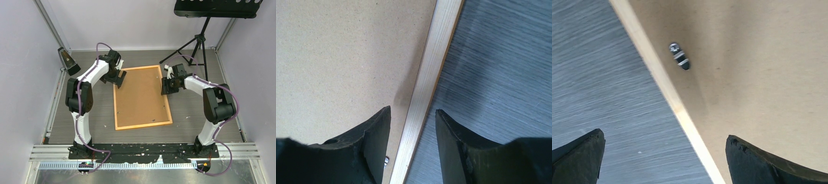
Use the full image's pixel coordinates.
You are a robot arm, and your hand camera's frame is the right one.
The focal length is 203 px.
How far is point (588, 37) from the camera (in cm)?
16.6
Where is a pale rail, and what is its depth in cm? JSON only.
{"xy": [658, 77], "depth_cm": 16.7}
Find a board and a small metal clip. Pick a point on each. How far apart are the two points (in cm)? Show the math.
Board: pixel (776, 70), depth ≈ 16.5 cm
Small metal clip: pixel (680, 56), depth ≈ 16.3 cm
Gap across the image ≈ 8.0 cm
Depth gap = 16.5 - 16.3 = 0.2 cm
Straight-line distance = √(gap across the image² + depth gap²) = √(8.0² + 0.2²) = 8.0 cm
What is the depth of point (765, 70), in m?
0.166
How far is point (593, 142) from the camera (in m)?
0.126
